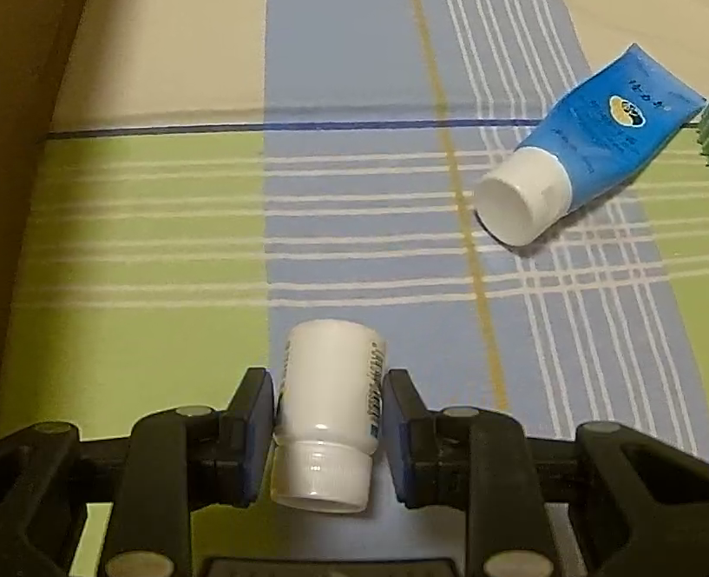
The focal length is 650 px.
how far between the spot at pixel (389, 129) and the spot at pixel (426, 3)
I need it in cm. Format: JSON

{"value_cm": 8.3}

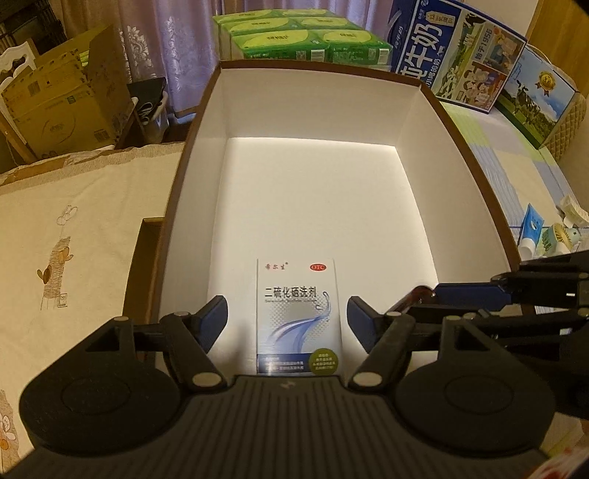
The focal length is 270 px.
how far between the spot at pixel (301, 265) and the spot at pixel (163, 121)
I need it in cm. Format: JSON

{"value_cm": 139.5}

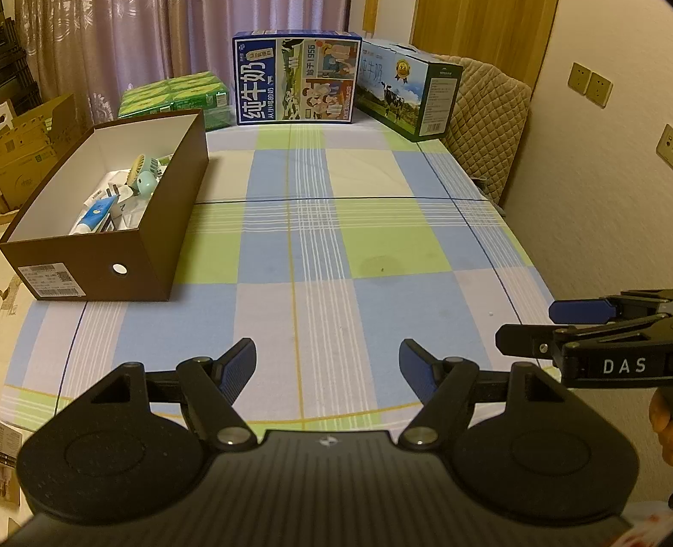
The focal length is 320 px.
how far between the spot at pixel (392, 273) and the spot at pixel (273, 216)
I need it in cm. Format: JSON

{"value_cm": 20.2}

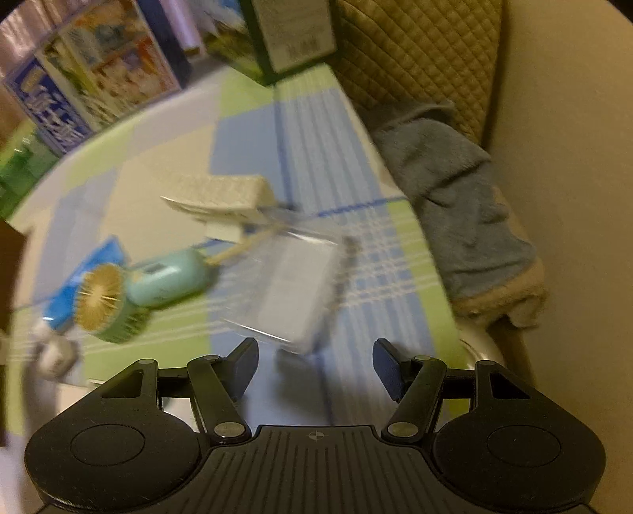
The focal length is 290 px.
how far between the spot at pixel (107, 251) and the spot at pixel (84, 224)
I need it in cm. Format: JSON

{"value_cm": 8.8}

